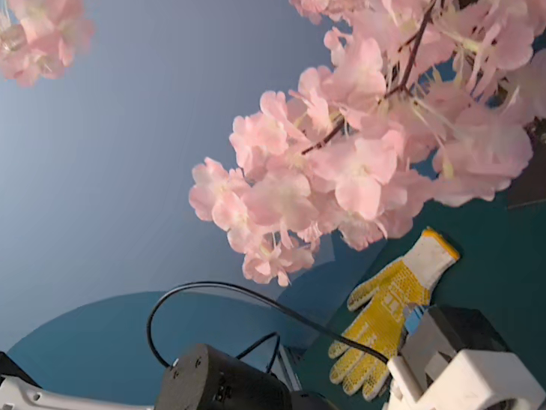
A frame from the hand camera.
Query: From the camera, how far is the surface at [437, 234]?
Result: ~0.668 metres
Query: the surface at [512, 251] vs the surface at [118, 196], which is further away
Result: the surface at [118, 196]
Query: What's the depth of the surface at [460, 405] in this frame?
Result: ~0.196 metres
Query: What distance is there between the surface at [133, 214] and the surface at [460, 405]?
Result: ~0.594 metres
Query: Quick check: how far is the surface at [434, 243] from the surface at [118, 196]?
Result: ~0.433 metres
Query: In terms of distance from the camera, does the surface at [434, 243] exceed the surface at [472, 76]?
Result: yes
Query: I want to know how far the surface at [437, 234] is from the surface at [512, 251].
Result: ~0.112 metres
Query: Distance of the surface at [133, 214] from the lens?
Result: ~0.719 metres
